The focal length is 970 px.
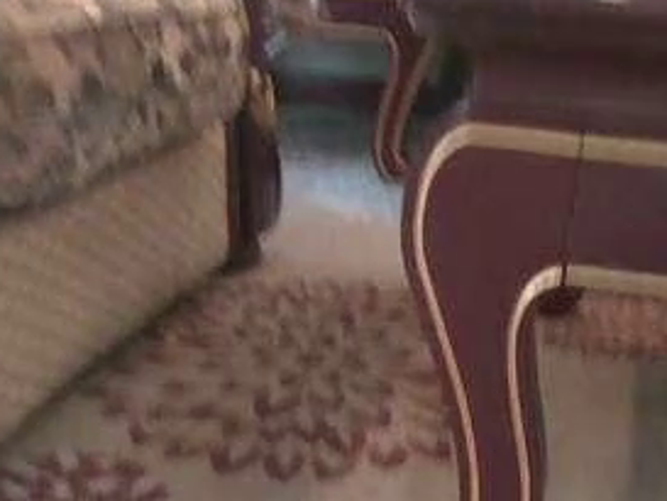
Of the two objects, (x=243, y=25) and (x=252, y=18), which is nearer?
(x=243, y=25)

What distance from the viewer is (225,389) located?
3.882 ft

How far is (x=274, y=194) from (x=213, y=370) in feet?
1.418

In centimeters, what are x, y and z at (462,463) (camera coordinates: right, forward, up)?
(10.5, 76.2, -17.2)

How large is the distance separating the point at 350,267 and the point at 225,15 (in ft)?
1.735

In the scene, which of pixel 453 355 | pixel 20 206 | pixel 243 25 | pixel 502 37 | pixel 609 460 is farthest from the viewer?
pixel 243 25

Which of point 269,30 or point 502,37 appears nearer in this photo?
point 502,37

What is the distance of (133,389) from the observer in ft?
3.860

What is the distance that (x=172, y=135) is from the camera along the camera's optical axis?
1.148m

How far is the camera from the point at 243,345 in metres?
1.310

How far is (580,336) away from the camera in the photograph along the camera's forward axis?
1.367 meters

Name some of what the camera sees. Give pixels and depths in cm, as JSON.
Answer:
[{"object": "curved table leg", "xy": [482, 375], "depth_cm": 73.4}]

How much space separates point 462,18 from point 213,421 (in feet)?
2.077

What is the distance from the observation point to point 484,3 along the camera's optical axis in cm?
61.2

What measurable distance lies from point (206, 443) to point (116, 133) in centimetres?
34.4

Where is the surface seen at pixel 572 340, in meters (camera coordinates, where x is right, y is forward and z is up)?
(0.340, 1.347, -0.129)

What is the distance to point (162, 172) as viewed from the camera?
123.9 centimetres

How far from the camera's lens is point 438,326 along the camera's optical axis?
0.726m
